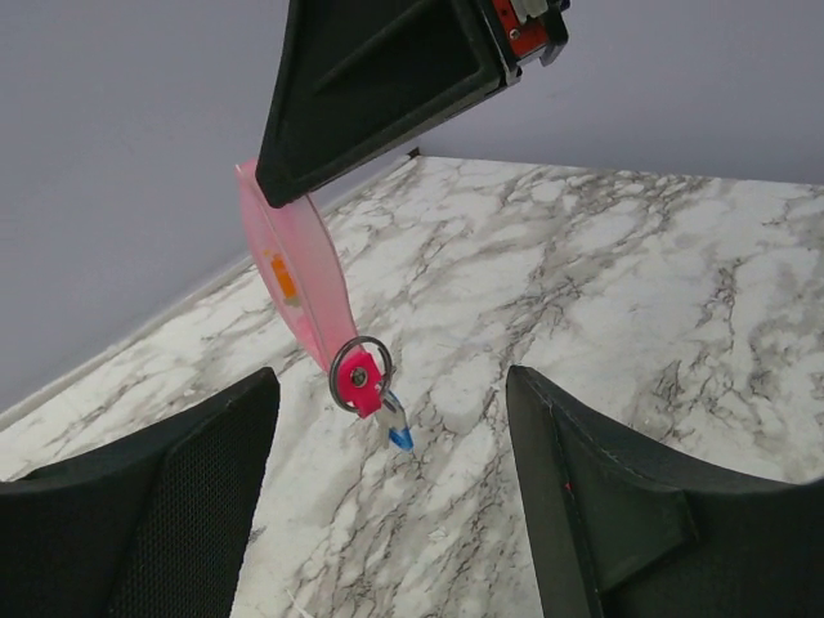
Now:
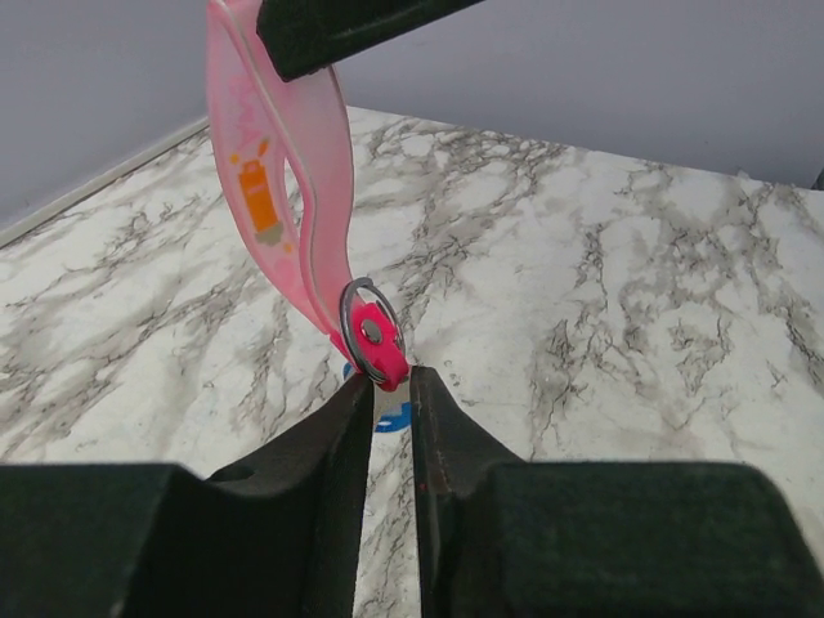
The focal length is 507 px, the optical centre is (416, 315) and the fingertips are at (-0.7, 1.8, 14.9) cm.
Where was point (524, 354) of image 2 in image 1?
[625, 395]
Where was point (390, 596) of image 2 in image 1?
[449, 614]
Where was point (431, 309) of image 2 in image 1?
[535, 347]
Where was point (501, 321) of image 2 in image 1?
[605, 360]
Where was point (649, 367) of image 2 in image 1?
[776, 416]
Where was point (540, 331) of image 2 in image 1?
[647, 371]
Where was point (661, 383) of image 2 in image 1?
[790, 434]
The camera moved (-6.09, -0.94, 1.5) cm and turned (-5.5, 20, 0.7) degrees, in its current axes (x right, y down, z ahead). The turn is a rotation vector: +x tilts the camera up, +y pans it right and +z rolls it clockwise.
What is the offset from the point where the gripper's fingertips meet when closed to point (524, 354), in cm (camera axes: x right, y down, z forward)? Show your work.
Same point in image 1: (625, 395)
Lens distortion: small
Without the rotation = (625, 395) rotated by (5.5, -20, -0.7) degrees = (437, 340)
Shift in x = 437 − 524 = -87 px
Pixels from centre = 437 − 416 = 21 px
Depth = (focal length × move right − pixels from centre × move ahead) / shift = (507 × (-6.09) − 21 × 1.5) / (-87) = (-3087.63 − 31.5) / (-87) = -3119.13 / (-87) = 35.9 cm
Right of the camera = (x − centre x) × depth / focal length = (524 − 416) × 35.9 / 507 = 7.6 cm
Down from the camera = (y − centre y) × depth / focal length = (354 − 315) × 35.9 / 507 = 2.8 cm
From the fingertips = (right, down, depth) − fingertips = (7.6, 2.8, 35.9) − (-0.7, 1.8, 14.9) = (8.3, 1.0, 21.0) cm
Between the fingers? no
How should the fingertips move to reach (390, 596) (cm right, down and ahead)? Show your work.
Same point in image 1: (449, 614)
Lens distortion: small
Without the rotation = (449, 614) rotated by (5.5, -20, -0.7) degrees = (274, 562)
Shift in x = 274 − 390 = -116 px
Pixels from centre = 274 − 416 = -142 px
Depth = (focal length × move right − pixels from centre × move ahead) / shift = (507 × (-6.09) − (-142) × 1.5) / (-116) = (-3087.63 − (-213)) / (-116) = -2874.63 / (-116) = 24.8 cm
Right of the camera ≈ -1.3 cm
Down from the camera ≈ 13.9 cm
From the fingertips = (right, down, depth) − fingertips = (-1.3, 13.9, 24.8) − (-0.7, 1.8, 14.9) = (-0.6, 12.1, 9.9) cm
Between the fingers? no
